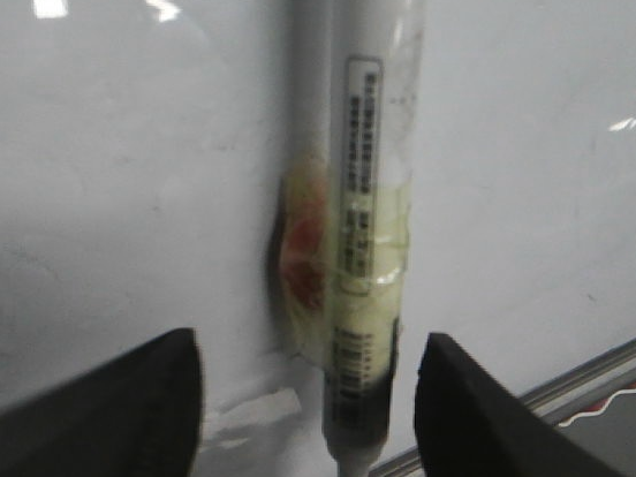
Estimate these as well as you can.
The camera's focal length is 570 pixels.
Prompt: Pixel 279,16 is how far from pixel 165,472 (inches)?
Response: 3.1 inches

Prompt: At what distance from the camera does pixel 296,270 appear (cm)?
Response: 11.4 centimetres

